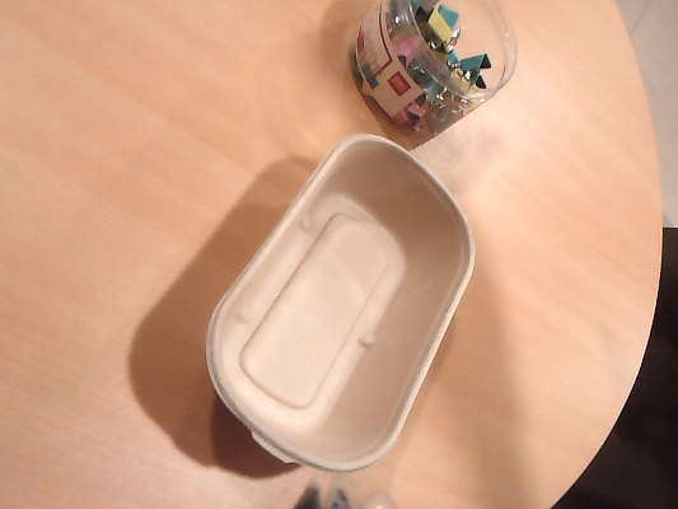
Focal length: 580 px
Looking at the table at pixel column 88, row 159 and the rectangular paper box at pixel column 342, row 299, what sits nearer the lens is the table.
As the crow flies, the spot at column 519, row 243 to the table at pixel column 88, row 159 is 31.0 cm.
From where the picture was taken, the spot at column 396, row 504 is about 33.5 cm away.
The distance between the lens and the spot at column 219, row 220 is 32.8 cm.
The spot at column 233, row 491 and the spot at column 519, row 243 differ in depth, and the closer of them is the spot at column 233, row 491.
The 3D distance between the rectangular paper box at pixel column 342, row 299 and the spot at column 478, row 334 comes to 11.5 cm.
Comparing the spot at column 136, row 65 and the spot at column 478, row 334, the smaller distance from the camera belongs to the spot at column 136, row 65.
